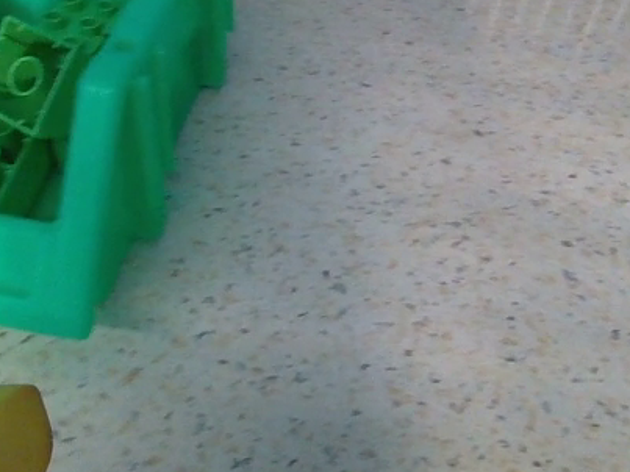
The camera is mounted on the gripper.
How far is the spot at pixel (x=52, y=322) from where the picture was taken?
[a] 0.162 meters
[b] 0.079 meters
[a] 0.162 meters

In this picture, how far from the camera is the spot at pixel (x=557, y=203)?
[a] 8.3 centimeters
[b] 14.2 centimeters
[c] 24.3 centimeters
[c] 24.3 centimeters

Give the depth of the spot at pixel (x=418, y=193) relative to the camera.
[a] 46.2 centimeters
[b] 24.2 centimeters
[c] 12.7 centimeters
[b] 24.2 centimeters

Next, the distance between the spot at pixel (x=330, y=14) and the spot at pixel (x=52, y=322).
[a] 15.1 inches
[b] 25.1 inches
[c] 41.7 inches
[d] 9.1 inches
[d] 9.1 inches

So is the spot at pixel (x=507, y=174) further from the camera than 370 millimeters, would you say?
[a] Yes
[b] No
[b] No

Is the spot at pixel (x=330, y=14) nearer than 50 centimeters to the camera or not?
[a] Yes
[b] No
[a] Yes

